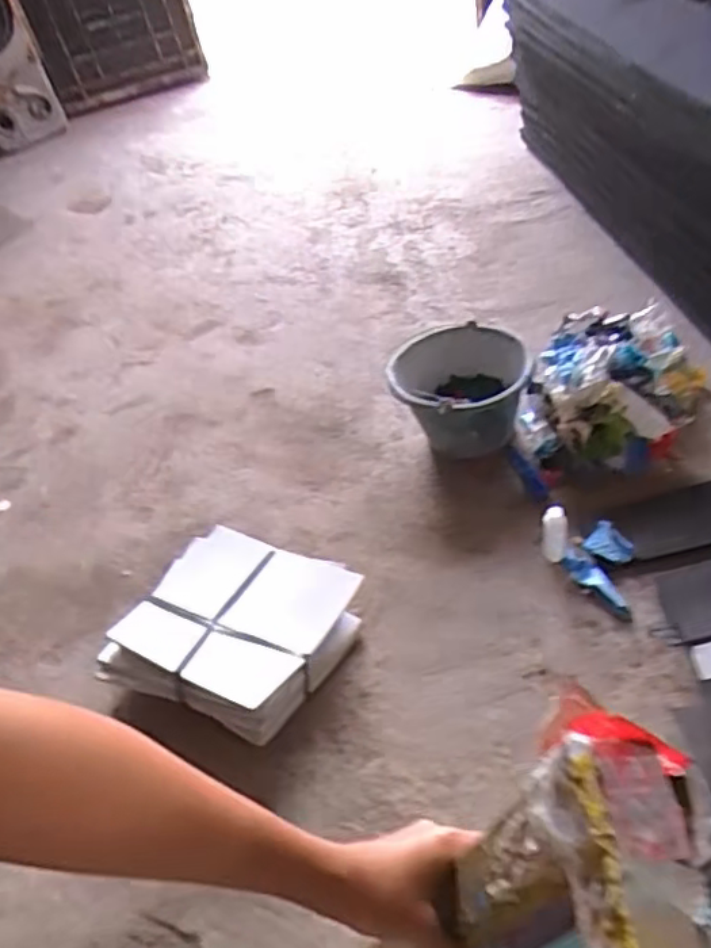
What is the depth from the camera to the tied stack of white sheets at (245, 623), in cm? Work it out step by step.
Opposite edges: (150, 592), (333, 670)
Real size across the view ≈ 28.7 cm
Apparent size = sqrt((333 - 150)^2 + (670 - 592)^2) = 199 px
Focal length ≈ 780 px
Distance = focal length * real size / apparent size = 780 * 28.7 / 199 = 112.5 cm
